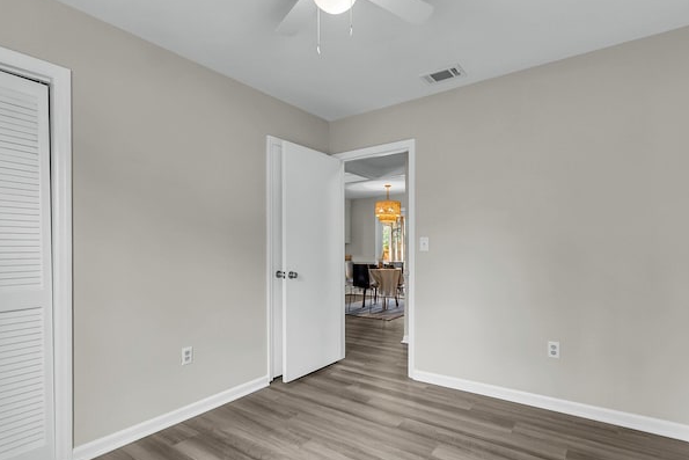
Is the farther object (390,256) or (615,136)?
(390,256)

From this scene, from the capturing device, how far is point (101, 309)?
7.06ft

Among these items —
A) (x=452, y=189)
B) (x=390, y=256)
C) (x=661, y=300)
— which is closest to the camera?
(x=661, y=300)

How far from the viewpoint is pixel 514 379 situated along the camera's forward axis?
9.22 ft

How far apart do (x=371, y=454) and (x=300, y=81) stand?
107 inches

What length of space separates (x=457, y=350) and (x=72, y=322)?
2.69 metres

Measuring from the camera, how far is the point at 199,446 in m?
2.20

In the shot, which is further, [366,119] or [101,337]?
[366,119]

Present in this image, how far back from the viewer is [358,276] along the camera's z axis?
7.11 m

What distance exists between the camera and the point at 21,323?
1.89 m

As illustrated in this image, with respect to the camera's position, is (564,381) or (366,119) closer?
(564,381)

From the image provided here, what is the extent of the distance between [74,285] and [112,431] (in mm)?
895

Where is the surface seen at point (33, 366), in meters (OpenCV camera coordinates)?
(-1.62, 0.71, 1.93)

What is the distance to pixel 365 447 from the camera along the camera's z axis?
2179 millimetres

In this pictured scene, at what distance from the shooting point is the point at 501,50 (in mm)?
2563

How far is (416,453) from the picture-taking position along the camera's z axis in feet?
6.93

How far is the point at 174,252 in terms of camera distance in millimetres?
2532

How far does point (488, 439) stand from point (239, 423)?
5.26 feet

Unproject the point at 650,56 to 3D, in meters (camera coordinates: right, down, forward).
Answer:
(1.97, -1.12, 2.39)

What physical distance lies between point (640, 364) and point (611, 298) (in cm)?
43

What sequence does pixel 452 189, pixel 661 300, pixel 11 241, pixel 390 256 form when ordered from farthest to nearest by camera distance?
pixel 390 256, pixel 452 189, pixel 661 300, pixel 11 241

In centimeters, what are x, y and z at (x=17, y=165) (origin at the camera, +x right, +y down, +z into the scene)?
(-168, -33, 191)

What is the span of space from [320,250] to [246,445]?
1.78m
